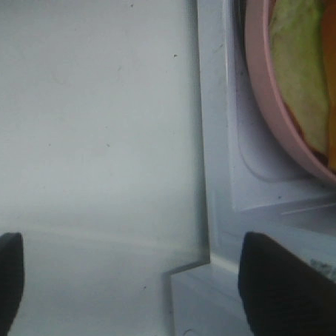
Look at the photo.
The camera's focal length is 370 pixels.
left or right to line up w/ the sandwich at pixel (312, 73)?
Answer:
Right.
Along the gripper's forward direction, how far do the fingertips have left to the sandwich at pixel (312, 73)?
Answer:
Around 13 cm.
